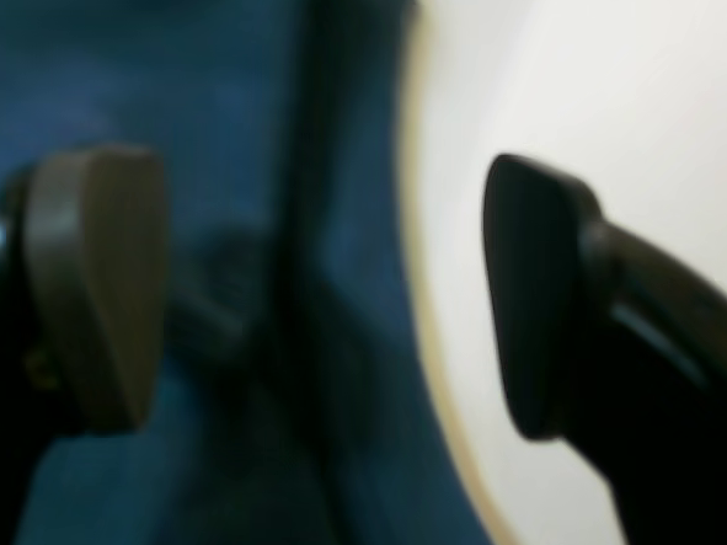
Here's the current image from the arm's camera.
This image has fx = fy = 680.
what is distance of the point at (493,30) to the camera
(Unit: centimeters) 16.3 centimeters
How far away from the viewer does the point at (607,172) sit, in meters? 0.169 meters
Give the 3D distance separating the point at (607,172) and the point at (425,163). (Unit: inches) 1.9 inches
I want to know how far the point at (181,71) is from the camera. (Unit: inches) 5.0 inches
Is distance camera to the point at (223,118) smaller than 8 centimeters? no
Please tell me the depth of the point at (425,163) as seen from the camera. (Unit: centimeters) 15.7 centimeters
